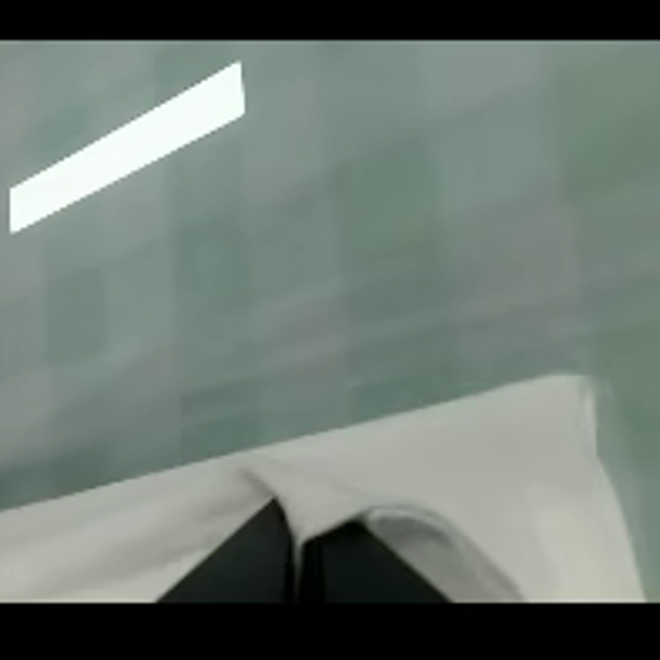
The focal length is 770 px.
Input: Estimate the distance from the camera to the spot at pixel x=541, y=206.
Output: About 23 cm.
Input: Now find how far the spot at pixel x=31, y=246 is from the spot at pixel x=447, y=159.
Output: About 21 cm.
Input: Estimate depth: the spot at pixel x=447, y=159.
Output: About 25 cm.
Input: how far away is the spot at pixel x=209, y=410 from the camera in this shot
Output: About 29 cm.
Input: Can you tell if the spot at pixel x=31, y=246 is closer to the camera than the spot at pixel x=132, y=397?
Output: No.
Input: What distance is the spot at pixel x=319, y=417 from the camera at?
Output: About 26 cm.
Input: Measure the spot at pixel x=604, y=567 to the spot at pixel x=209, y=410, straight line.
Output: About 15 cm.
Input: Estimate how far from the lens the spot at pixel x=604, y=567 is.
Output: About 21 cm.
